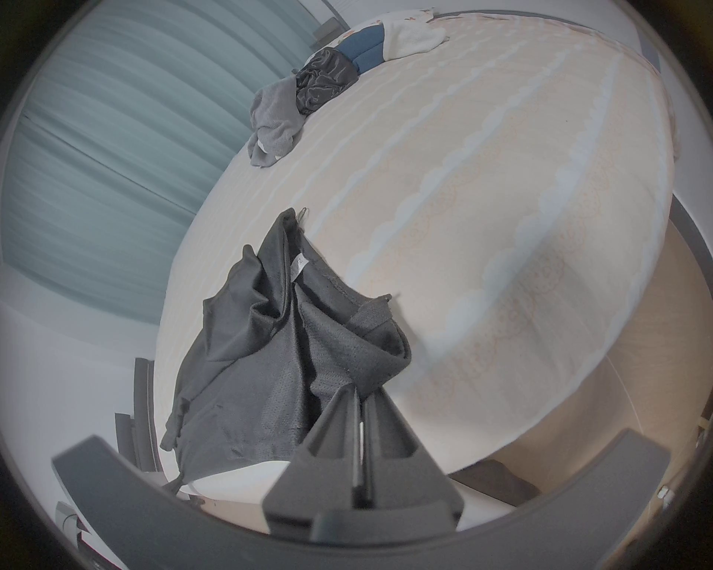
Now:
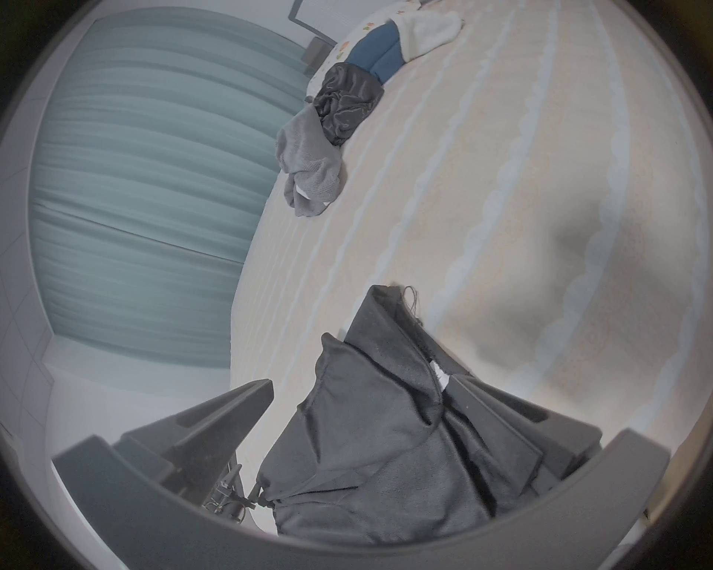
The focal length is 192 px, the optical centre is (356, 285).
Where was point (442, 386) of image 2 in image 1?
[300, 269]
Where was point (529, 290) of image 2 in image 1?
[375, 204]
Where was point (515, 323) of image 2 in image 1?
[360, 225]
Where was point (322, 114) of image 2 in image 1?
[300, 85]
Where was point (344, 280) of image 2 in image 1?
[268, 212]
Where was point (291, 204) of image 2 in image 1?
[250, 155]
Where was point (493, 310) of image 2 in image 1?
[349, 218]
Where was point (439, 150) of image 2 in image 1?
[362, 125]
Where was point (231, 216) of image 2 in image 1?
[195, 165]
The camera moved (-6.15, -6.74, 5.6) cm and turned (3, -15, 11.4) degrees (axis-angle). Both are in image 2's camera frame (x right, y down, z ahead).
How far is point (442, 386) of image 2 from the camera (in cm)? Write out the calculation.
Same point in image 1: (300, 269)
Lens distortion: too large to triangulate
Depth ≈ 11.5 cm
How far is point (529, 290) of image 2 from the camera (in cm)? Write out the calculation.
Same point in image 1: (375, 204)
Lens distortion: too large to triangulate
Depth ≈ 9.1 cm
